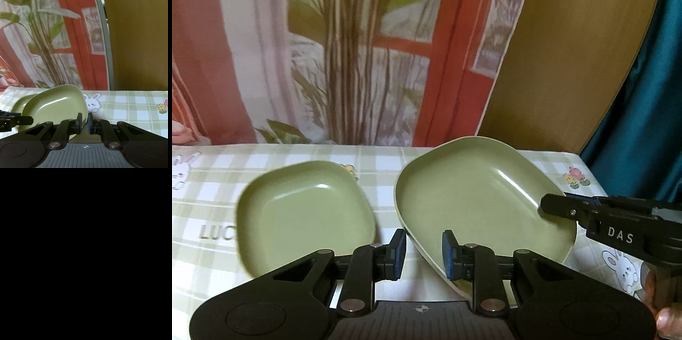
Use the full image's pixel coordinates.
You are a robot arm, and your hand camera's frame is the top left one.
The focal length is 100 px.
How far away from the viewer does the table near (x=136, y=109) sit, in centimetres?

The camera is 26.1 cm from the table near (x=136, y=109).

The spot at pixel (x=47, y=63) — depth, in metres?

Depth: 0.398 m.

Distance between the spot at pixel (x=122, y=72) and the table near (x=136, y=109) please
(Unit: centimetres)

Somewhere around 15.3 cm.

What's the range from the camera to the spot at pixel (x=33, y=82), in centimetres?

About 51.3 cm.

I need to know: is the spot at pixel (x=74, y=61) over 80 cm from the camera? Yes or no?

No.

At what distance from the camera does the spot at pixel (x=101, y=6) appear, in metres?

Maybe 0.229 m.

